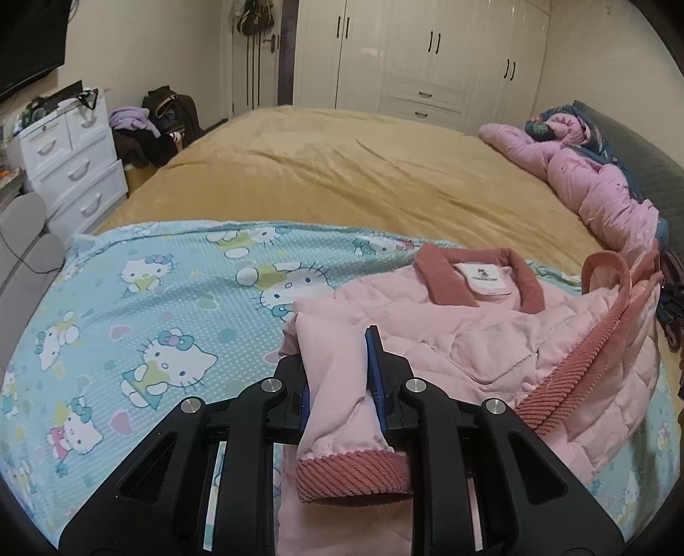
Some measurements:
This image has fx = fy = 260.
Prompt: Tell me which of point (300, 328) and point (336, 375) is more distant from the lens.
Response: point (300, 328)

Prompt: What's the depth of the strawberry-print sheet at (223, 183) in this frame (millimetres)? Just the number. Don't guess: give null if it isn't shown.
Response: null

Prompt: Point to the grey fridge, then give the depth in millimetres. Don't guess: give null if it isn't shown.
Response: null

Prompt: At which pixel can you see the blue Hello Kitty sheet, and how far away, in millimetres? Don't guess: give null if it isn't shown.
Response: (141, 300), 290 millimeters

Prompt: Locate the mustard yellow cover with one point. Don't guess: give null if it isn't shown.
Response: (342, 171)

